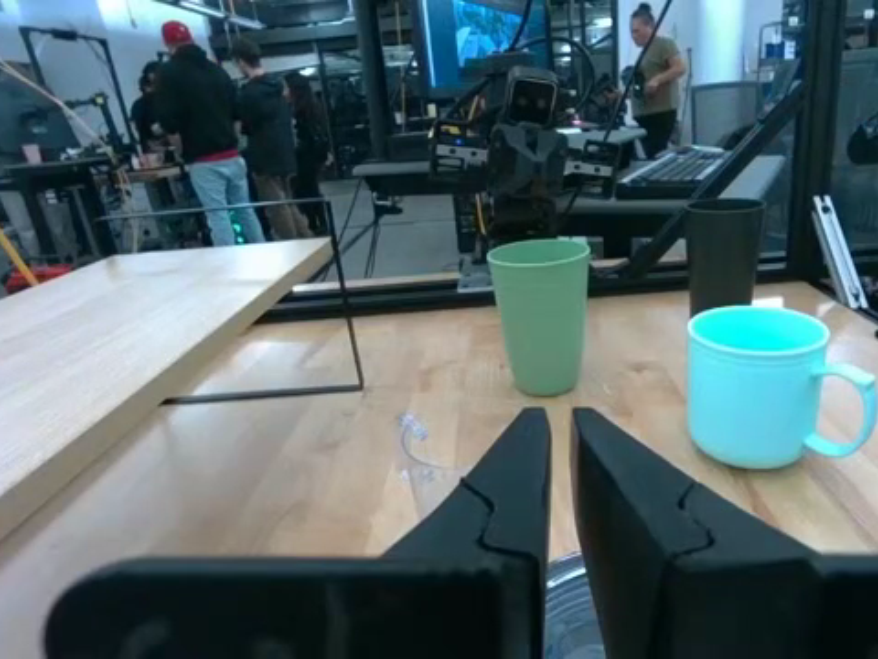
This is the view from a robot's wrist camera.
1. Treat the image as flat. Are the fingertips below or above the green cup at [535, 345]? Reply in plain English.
In the image, the fingertips are below the green cup at [535, 345].
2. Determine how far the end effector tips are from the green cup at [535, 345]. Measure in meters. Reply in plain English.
Distance from the fingertips to the green cup at [535, 345]: 0.386 m.
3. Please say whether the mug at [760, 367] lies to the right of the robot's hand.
Yes
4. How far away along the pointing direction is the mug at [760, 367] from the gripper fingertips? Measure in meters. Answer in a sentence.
To be level with the mug at [760, 367], the gripper must still advance 0.229 m.
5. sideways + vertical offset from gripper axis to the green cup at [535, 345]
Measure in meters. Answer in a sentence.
The alignment correction needed for the green cup at [535, 345] in the gripper's own frame is 0.013 m right and 0.121 m down.
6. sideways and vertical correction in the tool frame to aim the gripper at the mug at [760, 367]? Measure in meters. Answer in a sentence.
To center the mug at [760, 367] on the tool axis, the gripper moves 0.141 m right and 0.083 m down.
